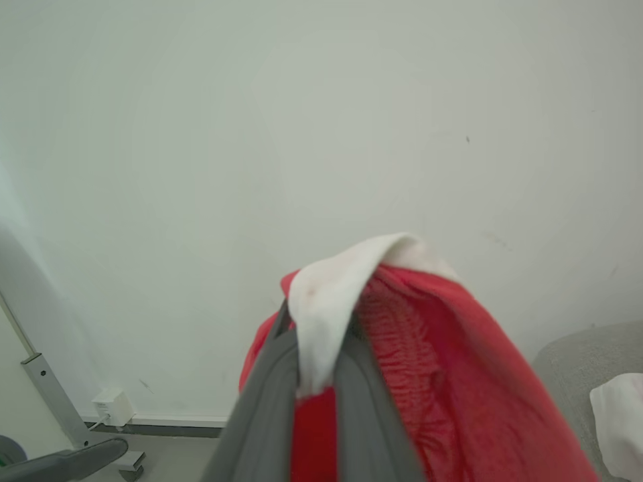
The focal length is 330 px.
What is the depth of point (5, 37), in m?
0.609
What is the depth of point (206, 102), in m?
0.553
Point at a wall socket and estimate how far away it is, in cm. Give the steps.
Position in the image: (112, 406)
Edge pixels: (106, 390), (121, 427)
Size in the image = √((121 - 106)² + (427 - 390)²) = 40 px
Real size ≈ 11.6 cm
Depth = focal length · real size / size in the image = 330 · 11.6 / 40 = 95.7 cm
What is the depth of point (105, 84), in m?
0.591
